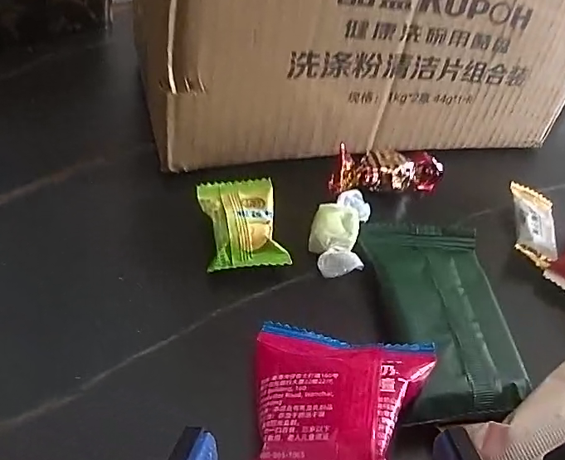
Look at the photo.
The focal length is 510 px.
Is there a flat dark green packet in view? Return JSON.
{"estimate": true}
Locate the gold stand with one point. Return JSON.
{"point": null}
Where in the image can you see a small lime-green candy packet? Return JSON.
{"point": [244, 227]}
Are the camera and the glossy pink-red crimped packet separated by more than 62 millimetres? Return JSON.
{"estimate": true}
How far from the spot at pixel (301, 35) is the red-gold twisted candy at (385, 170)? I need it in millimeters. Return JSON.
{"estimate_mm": 72}
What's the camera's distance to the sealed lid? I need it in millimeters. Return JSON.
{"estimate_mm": null}
